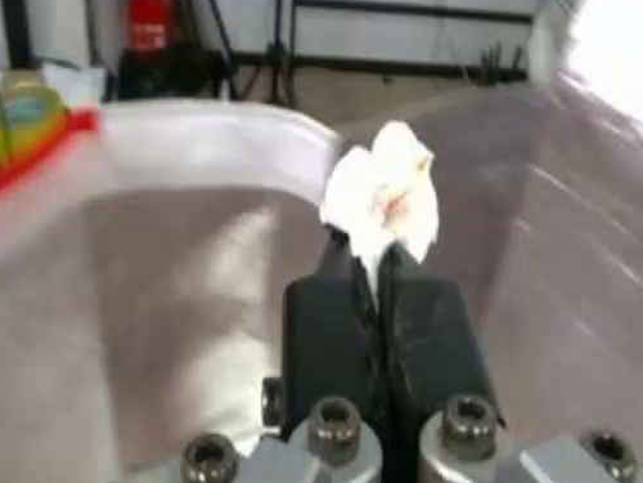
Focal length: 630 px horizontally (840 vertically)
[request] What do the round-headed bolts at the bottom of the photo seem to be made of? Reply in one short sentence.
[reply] They seem to be made of metal.
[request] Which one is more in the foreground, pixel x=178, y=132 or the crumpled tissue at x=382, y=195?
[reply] the crumpled tissue at x=382, y=195
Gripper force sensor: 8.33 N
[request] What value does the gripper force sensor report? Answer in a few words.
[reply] 8.33 N
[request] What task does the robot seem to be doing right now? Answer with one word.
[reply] Grasping
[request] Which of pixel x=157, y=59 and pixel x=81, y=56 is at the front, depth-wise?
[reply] pixel x=81, y=56
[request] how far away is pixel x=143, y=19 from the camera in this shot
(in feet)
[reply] 8.0ft
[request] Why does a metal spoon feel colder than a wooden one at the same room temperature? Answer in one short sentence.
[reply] Metal conducts heat away from your hand faster than wood does.
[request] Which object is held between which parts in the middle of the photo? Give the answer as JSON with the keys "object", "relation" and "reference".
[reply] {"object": "crumpled white tissue", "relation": "between", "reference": "black gripper fingers"}
